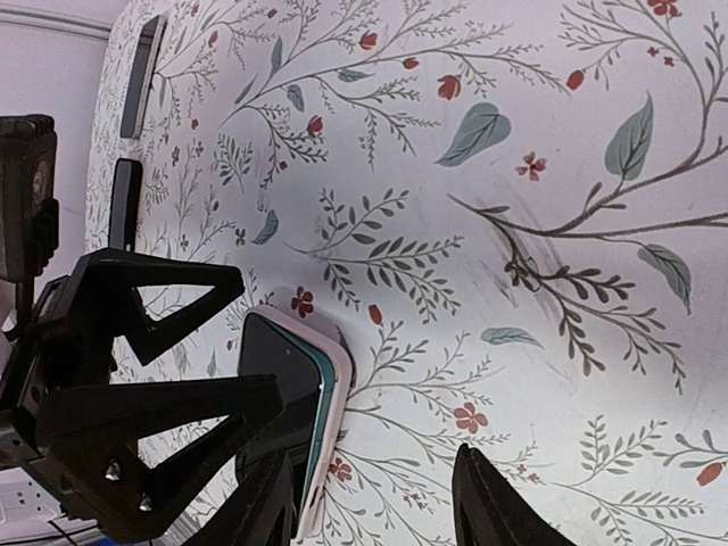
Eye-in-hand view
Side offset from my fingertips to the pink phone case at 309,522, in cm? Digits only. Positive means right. -3.6
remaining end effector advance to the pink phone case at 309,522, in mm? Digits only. 58
